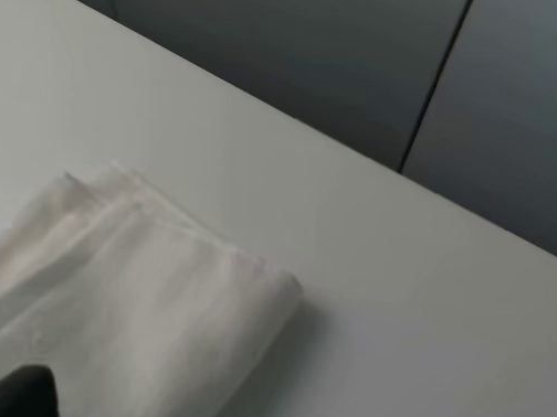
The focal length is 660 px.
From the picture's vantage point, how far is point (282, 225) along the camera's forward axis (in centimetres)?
51.6

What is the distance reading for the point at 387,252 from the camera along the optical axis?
51.0cm

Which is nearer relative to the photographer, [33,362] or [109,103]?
[33,362]

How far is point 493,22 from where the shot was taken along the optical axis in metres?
0.558

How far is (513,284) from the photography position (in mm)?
503

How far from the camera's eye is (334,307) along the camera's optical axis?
0.488m

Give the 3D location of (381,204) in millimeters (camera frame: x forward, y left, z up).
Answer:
(528, -82, 3)

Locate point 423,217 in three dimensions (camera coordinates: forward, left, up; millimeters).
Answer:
(525, -115, -7)

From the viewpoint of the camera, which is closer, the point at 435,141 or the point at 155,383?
the point at 155,383

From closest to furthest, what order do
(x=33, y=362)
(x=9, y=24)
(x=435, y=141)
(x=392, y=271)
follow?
1. (x=33, y=362)
2. (x=392, y=271)
3. (x=9, y=24)
4. (x=435, y=141)

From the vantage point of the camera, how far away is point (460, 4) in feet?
1.845

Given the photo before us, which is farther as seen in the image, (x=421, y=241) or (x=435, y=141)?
(x=435, y=141)

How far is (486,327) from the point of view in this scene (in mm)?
487

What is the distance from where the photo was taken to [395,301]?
19.39 inches

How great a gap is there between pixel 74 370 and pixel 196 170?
19.1 cm

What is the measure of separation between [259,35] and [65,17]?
218mm

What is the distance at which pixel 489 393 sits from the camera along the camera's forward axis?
0.466 meters

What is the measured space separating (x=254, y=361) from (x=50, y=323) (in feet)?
0.435

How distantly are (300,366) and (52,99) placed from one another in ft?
0.981

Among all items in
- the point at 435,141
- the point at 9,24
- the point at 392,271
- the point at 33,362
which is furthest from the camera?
the point at 435,141

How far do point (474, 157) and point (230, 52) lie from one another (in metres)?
0.309

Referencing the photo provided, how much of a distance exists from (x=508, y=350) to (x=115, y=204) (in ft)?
1.020

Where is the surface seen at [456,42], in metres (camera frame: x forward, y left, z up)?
(0.597, -0.159, 0.148)
